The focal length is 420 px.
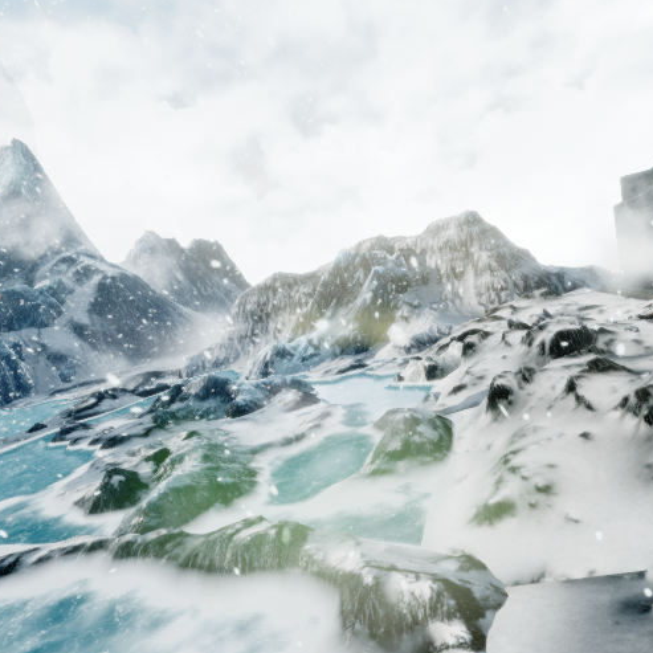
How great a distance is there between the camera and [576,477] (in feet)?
13.0

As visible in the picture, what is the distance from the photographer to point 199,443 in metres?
8.22

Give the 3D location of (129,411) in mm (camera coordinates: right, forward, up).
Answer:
(-8519, 18398, -3740)

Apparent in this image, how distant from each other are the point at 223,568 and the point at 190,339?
145 feet

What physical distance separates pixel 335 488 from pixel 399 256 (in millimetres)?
18587

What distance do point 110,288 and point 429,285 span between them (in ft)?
124

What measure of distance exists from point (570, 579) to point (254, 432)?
772cm

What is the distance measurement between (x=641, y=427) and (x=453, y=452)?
276 cm

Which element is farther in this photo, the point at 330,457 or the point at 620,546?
the point at 330,457

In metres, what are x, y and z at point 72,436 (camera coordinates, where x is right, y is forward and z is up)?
(-8.30, 13.90, -3.65)

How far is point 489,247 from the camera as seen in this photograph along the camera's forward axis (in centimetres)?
2050

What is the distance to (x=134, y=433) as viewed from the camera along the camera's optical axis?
1157 cm

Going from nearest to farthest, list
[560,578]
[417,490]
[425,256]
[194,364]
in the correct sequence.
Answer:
[560,578] < [417,490] < [425,256] < [194,364]

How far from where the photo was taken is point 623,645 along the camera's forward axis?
2.22 metres

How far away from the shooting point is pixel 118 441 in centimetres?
1147

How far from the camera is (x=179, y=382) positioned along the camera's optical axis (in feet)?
47.8

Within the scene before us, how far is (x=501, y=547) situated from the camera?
3.63 metres

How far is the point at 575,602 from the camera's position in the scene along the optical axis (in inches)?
110

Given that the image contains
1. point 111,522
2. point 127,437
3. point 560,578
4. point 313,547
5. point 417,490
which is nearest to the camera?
point 560,578

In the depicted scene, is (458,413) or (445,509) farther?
(458,413)

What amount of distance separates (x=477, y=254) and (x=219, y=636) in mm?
19627

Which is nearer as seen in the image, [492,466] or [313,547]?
[313,547]

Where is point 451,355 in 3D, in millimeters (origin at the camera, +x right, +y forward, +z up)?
(3504, 11741, -855)
